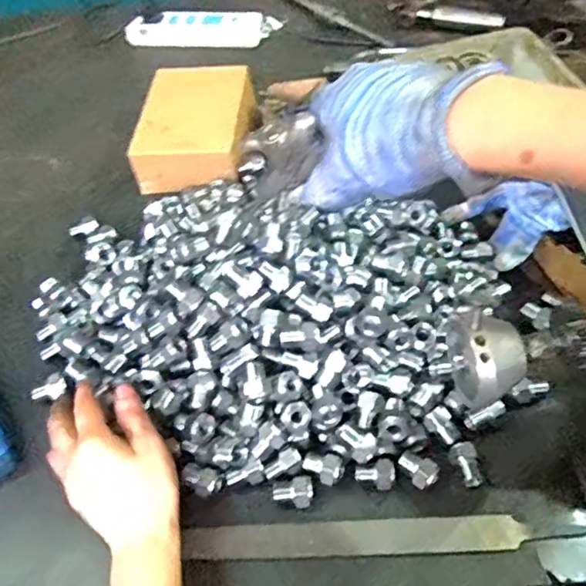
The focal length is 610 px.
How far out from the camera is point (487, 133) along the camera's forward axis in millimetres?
277

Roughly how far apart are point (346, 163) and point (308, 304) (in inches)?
7.30

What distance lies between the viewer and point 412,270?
53.6cm

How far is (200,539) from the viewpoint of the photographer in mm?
445

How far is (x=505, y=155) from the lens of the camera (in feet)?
0.910

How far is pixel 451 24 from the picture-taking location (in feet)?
2.902

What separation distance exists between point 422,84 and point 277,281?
0.230 m

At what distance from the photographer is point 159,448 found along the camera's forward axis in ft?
1.381

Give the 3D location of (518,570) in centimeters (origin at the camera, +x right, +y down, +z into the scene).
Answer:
(15.6, 19.3, 41.9)

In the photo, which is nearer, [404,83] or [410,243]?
[404,83]

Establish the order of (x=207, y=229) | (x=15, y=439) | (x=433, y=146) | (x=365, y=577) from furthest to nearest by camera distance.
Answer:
(x=207, y=229), (x=15, y=439), (x=365, y=577), (x=433, y=146)

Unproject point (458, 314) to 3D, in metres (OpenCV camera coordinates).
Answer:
(0.139, 0.018, 0.509)

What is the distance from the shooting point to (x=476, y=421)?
0.471 meters

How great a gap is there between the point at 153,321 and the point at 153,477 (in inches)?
5.60

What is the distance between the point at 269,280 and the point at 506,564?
27.3cm

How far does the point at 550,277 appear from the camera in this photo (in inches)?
22.70

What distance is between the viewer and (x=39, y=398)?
0.521 m

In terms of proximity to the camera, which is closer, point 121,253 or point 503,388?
point 503,388

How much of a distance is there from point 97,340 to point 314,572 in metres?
0.273

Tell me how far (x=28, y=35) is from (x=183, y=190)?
0.572 meters

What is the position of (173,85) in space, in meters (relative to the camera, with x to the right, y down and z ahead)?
(-0.144, -0.251, 0.731)

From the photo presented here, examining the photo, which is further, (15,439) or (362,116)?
(15,439)

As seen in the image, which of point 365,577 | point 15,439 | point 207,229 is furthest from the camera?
point 207,229
